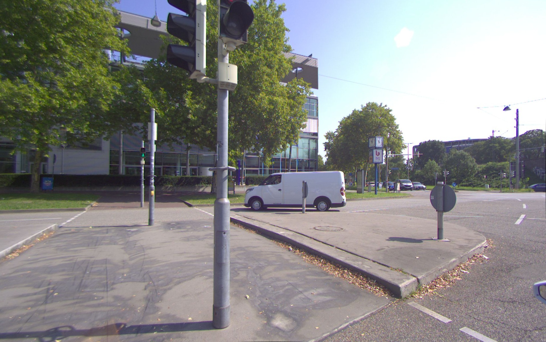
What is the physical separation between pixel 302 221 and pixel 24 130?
55.9 ft

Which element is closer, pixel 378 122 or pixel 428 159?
pixel 378 122

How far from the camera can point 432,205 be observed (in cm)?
634

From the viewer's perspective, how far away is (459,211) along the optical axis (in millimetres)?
11804

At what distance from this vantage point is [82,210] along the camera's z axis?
1305 cm

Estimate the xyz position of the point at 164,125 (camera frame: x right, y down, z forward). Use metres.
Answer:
(-7.11, -2.92, 18.05)

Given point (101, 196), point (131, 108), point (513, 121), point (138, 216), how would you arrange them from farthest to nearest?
point (513, 121), point (131, 108), point (101, 196), point (138, 216)

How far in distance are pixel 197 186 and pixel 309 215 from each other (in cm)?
2333

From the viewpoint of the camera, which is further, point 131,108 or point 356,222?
point 131,108

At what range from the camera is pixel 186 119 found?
740 inches

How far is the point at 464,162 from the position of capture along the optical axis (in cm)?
6254

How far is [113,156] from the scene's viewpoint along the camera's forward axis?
44.1 m

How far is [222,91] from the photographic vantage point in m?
2.75

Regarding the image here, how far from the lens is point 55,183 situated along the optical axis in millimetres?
25217

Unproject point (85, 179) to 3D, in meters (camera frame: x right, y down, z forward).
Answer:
(-17.83, 0.55, 26.29)

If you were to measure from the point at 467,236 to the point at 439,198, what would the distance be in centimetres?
111

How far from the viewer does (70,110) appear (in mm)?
16795

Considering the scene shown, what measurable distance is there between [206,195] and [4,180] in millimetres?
18147

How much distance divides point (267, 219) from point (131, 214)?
20.4ft

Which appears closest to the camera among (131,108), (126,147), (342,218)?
(342,218)

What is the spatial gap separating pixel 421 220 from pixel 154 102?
53.6 ft

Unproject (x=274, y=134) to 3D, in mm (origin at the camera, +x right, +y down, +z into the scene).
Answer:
(-70, -2764, 21096)

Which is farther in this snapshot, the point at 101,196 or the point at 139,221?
the point at 101,196
